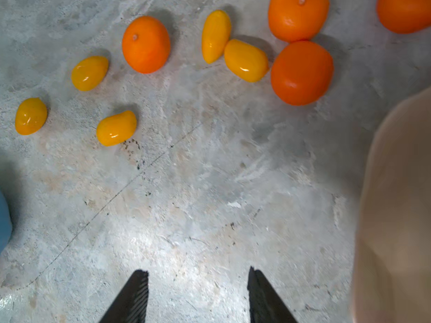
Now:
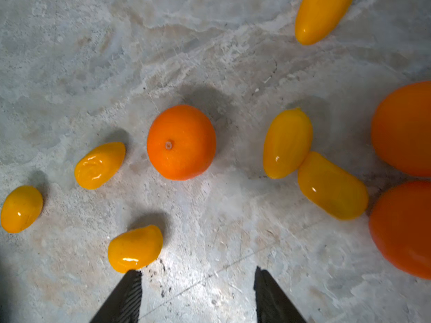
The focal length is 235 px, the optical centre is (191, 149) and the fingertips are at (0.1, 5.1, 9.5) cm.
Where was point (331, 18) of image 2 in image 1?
out of view
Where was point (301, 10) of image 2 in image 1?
out of view
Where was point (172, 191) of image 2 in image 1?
[143, 89]
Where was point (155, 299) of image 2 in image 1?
[133, 172]
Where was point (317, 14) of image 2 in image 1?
out of view
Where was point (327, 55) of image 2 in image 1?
out of view
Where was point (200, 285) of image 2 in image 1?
[165, 155]
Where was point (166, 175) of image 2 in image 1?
[135, 65]
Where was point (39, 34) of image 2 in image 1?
out of view
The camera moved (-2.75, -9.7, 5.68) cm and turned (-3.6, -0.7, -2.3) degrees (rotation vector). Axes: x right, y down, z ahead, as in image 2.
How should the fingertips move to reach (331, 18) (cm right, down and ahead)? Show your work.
Match in image 1: out of view, so can't triangulate
Estimated depth ≈ 12.1 cm
Right of the camera ≈ 7.2 cm
Down from the camera ≈ -6.3 cm
Offset = (right, down, depth) - fingertips = (7.2, -6.3, 12.1) - (0.1, 5.1, 9.5) = (7.1, -11.4, 2.6) cm
Would the fingertips close on that exact spot? no
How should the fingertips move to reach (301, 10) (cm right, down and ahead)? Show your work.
Match in image 1: out of view, so can't triangulate
Estimated depth ≈ 12.7 cm
Right of the camera ≈ 6.0 cm
Down from the camera ≈ -7.0 cm
Offset = (right, down, depth) - fingertips = (6.0, -7.0, 12.7) - (0.1, 5.1, 9.5) = (5.9, -12.1, 3.2) cm
Would the fingertips close on that exact spot? no
